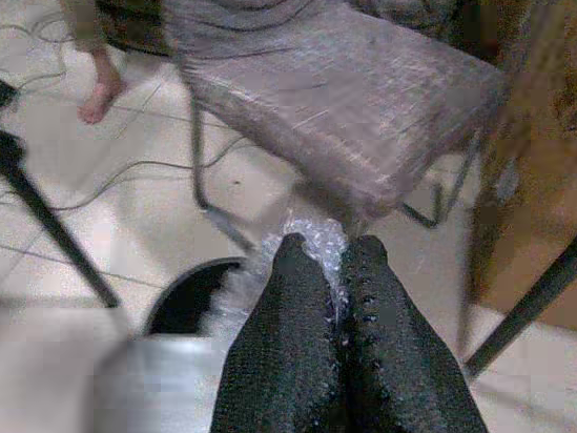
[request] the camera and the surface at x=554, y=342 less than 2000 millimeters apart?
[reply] yes
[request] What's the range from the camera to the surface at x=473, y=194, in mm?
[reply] ~1083 millimeters
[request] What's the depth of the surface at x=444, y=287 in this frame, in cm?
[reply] ~92.2 centimeters
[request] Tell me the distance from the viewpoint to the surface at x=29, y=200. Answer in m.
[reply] ~0.609 meters
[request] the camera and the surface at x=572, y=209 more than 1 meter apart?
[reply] no
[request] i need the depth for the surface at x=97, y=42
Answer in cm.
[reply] ~121.3 centimeters
